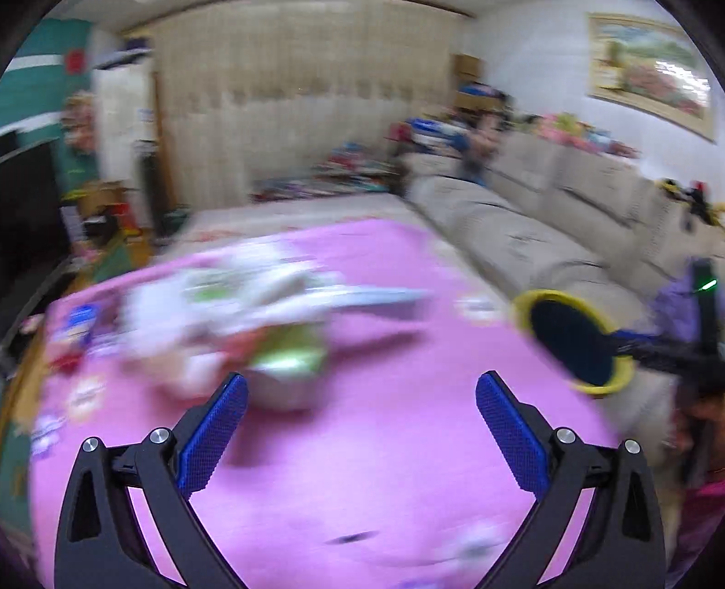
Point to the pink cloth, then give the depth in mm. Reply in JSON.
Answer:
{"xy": [384, 477], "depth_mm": 172}

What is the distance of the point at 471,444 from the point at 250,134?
2884mm

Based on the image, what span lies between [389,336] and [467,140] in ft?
7.654

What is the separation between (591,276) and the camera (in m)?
0.931

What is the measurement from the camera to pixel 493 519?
139 mm

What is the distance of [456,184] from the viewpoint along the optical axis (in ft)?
5.705

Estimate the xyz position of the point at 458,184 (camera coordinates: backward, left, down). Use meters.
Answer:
(-1.758, -0.662, -0.762)

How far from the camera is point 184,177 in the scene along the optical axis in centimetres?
219.1

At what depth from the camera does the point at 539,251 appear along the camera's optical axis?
3.347 ft

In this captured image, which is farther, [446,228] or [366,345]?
[446,228]

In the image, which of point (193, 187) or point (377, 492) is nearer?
point (377, 492)

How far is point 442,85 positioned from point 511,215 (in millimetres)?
1939

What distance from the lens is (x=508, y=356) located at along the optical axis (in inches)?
10.62

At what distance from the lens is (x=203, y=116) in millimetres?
1923

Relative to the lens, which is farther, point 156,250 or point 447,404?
point 156,250

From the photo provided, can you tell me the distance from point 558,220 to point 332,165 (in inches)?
79.23

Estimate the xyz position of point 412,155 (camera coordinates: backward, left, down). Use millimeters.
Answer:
(-2037, -400, -1111)

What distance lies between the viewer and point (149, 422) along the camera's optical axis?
0.591 ft
